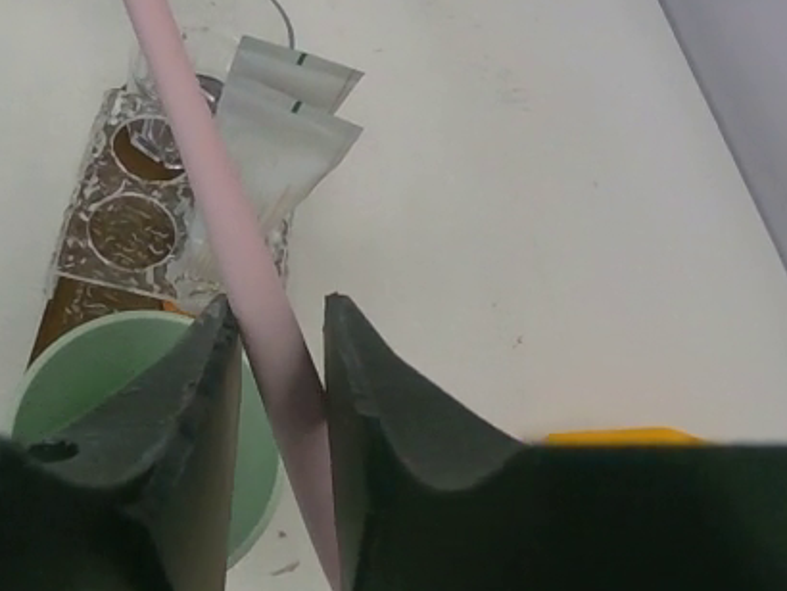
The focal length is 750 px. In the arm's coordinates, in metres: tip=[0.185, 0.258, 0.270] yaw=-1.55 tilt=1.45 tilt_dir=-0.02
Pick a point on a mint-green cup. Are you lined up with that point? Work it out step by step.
Mint-green cup: pixel (93, 361)
Going straight down, the gripper lands at: (111, 531)
Offset right in the picture ≈ -0.027 m
Offset up in the picture ≈ 0.032 m
Picture right, in the arm's axes = (cos(yaw), sin(yaw)) = (cos(-1.55), sin(-1.55)) = (0.021, -1.000)
Picture up, in the arm's axes = (-sin(yaw), cos(yaw)) = (1.000, 0.021)
Move = offset right × picture right + offset up × picture up = -0.027 × (0.021, -1.000) + 0.032 × (1.000, 0.021) = (0.031, 0.028) m
Target = tip + move = (0.185, 0.258) + (0.031, 0.028) = (0.216, 0.286) m
Length of the move = √(0.031² + 0.028²) = 0.042 m
Lined up (within 0.02 m)? 0.042 ≥ 0.02, so no
